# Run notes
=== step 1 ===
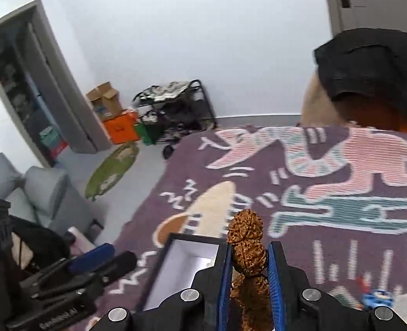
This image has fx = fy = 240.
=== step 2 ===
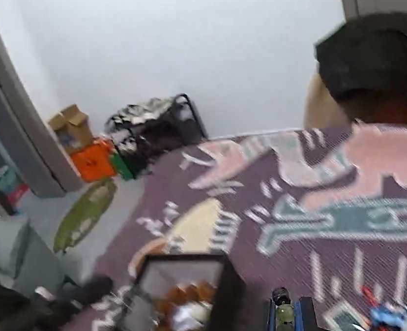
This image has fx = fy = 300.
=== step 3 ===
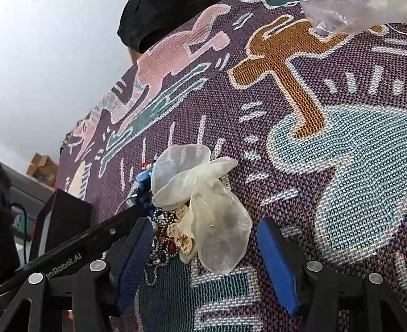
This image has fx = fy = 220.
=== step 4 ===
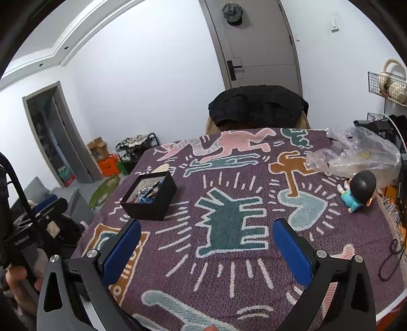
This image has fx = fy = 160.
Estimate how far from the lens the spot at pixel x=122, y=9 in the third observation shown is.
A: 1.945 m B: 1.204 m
B: 1.204 m
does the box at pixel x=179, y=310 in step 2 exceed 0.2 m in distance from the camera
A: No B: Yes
B: Yes
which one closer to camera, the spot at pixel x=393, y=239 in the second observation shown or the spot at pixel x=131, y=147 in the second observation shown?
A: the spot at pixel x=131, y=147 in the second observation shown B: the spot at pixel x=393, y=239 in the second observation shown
B: the spot at pixel x=393, y=239 in the second observation shown
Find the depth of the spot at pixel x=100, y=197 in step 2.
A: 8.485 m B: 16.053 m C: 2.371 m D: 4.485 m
C: 2.371 m
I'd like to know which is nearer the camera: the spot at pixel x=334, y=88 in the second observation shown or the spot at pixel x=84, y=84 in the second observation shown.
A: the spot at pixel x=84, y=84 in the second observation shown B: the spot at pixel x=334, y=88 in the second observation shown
B: the spot at pixel x=334, y=88 in the second observation shown
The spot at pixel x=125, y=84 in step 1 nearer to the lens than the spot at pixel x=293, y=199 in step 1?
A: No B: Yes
A: No
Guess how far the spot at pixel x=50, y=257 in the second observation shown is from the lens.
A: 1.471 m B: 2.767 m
A: 1.471 m
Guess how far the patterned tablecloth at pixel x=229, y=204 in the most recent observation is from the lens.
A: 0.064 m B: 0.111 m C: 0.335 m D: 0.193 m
C: 0.335 m
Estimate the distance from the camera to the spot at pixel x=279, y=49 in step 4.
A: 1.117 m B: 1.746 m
A: 1.117 m
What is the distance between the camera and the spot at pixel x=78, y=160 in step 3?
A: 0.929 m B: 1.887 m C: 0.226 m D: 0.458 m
D: 0.458 m
